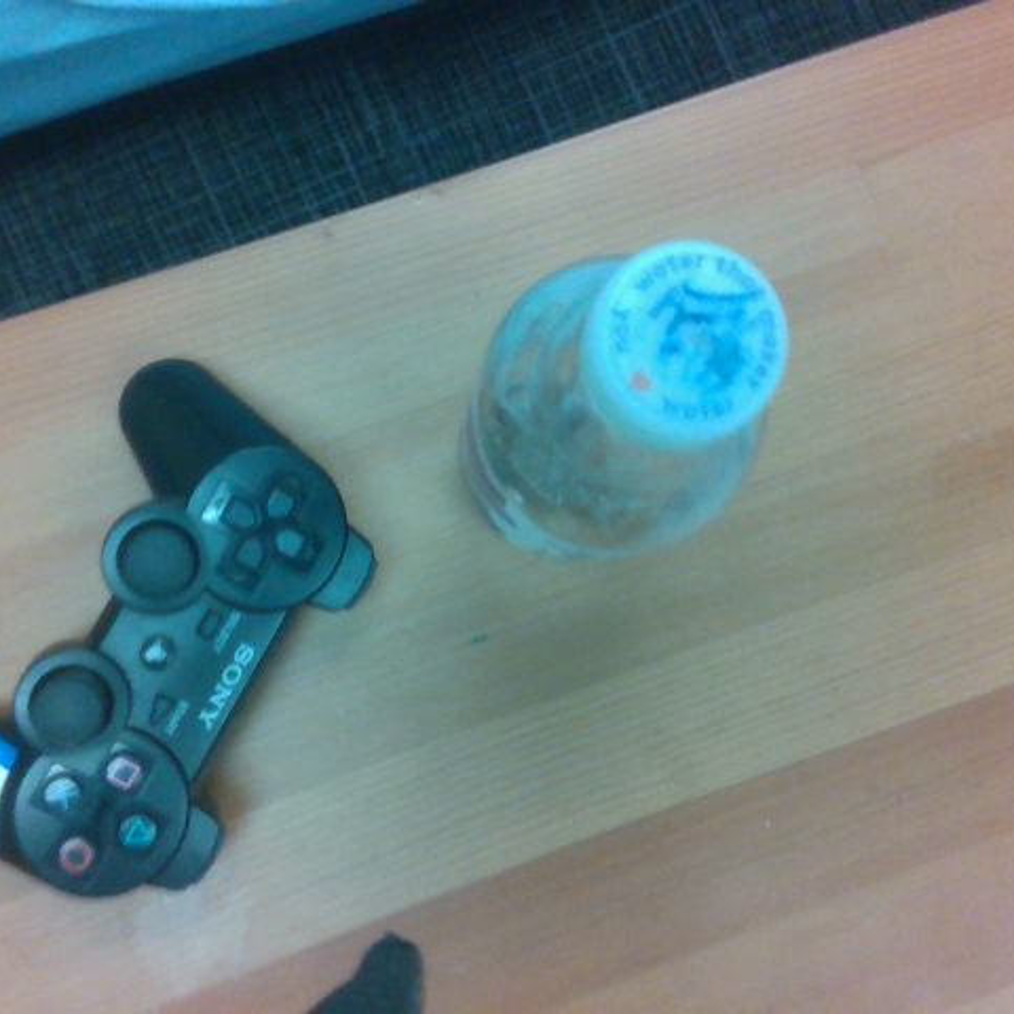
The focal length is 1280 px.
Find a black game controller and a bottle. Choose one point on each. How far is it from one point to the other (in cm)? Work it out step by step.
Black game controller: pixel (79, 791), depth ≈ 36.1 cm
Bottle: pixel (613, 427), depth ≈ 23.2 cm
Difference across the image ≈ 16.6 cm
Depth difference = 36.1 − 23.2 = 12.9 cm
Straight-line distance = √(difference across the image² + depth difference²) = √(16.6² + 12.9²) = 21.0 cm
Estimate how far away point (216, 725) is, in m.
0.37
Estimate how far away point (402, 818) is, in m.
0.41
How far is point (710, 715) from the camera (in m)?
0.41
